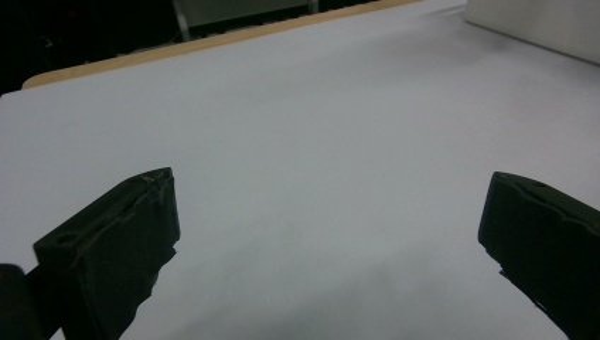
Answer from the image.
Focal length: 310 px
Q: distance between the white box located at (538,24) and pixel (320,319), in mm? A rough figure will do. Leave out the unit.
418
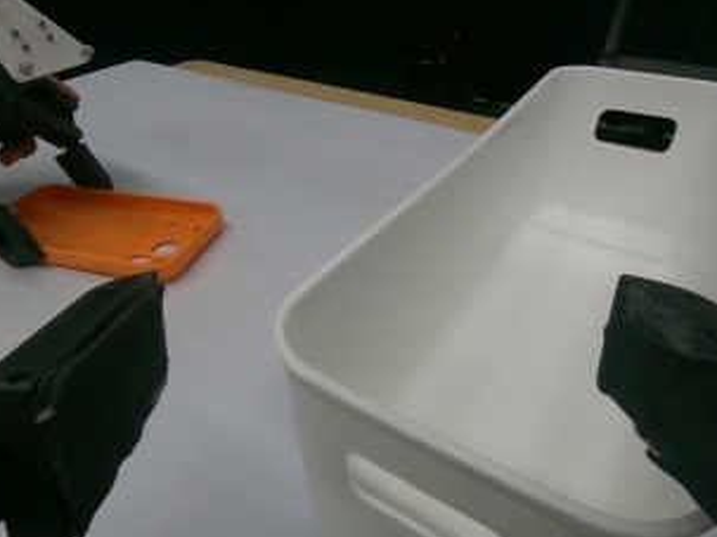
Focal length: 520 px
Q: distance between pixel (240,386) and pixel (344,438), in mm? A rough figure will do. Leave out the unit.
121
